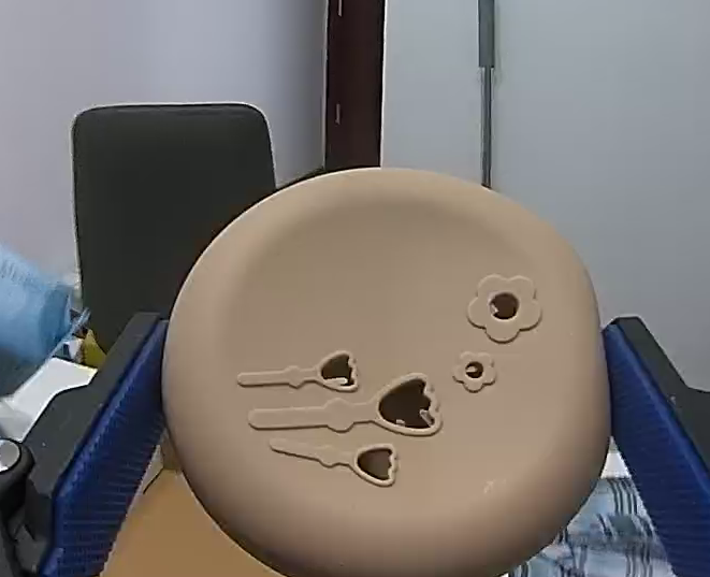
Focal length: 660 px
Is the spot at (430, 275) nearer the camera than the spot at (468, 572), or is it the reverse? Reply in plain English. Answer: For the spot at (430, 275) versus the spot at (468, 572), closer to the camera is the spot at (468, 572).
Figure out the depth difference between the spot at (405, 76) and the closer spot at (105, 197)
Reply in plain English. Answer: The spot at (405, 76) sits deeper in the scene than the spot at (105, 197), by 0.291 m.
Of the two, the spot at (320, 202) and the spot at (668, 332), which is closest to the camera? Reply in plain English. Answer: Depth-wise, of the spot at (320, 202) and the spot at (668, 332), the nearer is the spot at (320, 202).
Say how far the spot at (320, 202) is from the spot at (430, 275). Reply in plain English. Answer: The distance separating the spot at (320, 202) and the spot at (430, 275) is roughly 0.024 m.
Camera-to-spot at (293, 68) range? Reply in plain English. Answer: The spot at (293, 68) lies at roughly 3.774 m from the camera.
